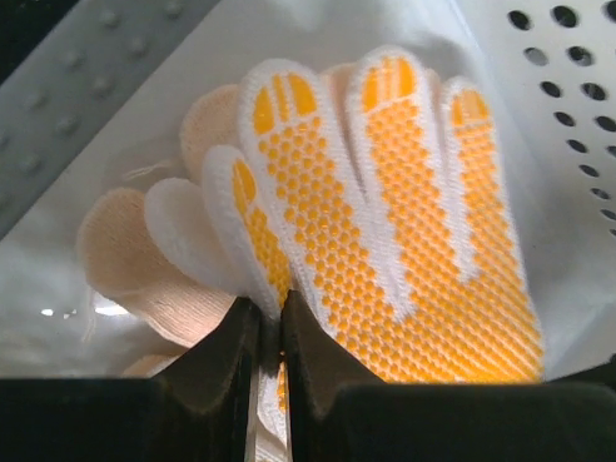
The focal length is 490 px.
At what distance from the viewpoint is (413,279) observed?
15.4 cm

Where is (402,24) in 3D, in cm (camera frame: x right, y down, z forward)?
(3.4, -7.4, 18.0)

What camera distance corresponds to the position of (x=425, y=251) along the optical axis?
0.156 m

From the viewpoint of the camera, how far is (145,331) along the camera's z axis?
0.156 meters

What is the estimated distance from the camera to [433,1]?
0.180 meters

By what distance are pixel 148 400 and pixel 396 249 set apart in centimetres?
12.5

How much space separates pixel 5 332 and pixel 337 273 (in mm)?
103

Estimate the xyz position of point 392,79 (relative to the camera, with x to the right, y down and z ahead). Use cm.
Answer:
(2.5, -4.5, 15.0)

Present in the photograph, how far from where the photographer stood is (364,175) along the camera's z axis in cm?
14.9

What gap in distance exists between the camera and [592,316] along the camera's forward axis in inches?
10.98

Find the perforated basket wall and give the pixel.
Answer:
(585, 84)

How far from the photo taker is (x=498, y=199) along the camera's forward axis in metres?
0.168

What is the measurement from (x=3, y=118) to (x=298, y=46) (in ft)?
0.307

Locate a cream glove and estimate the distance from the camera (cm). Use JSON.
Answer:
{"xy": [139, 272], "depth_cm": 13.1}

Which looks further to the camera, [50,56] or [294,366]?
[50,56]

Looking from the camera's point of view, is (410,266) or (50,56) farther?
(410,266)

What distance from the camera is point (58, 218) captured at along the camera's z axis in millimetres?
140

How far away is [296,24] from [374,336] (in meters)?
0.104
